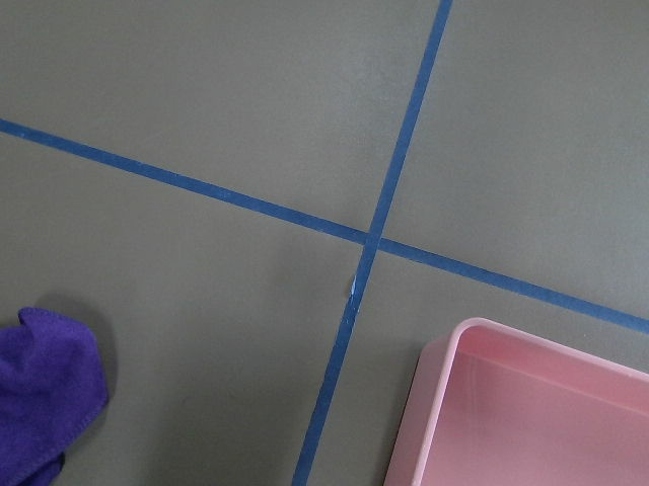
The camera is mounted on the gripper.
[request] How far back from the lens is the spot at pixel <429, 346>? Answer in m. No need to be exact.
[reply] 0.32
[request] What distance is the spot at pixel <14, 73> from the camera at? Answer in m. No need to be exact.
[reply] 0.39
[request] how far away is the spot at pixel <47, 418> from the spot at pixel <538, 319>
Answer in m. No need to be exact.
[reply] 0.36
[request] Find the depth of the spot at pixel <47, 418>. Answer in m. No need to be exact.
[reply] 0.32
